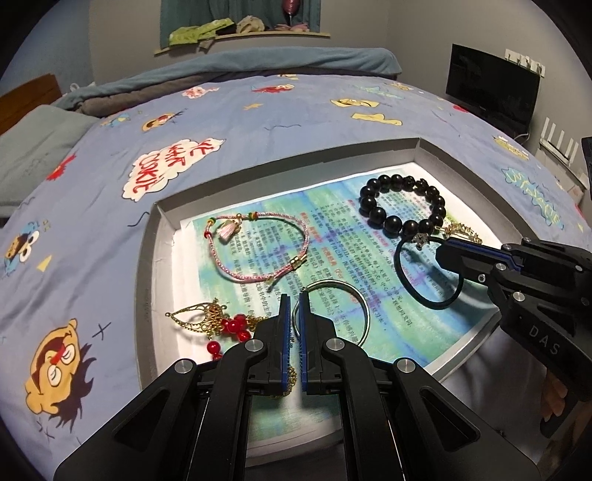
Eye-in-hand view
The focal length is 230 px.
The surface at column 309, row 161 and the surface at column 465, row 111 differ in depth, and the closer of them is the surface at column 309, row 161.
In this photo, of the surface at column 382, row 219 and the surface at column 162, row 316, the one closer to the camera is the surface at column 162, row 316.
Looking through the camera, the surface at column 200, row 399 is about sixty-one millimetres away.
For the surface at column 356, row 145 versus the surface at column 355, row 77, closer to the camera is the surface at column 356, row 145.
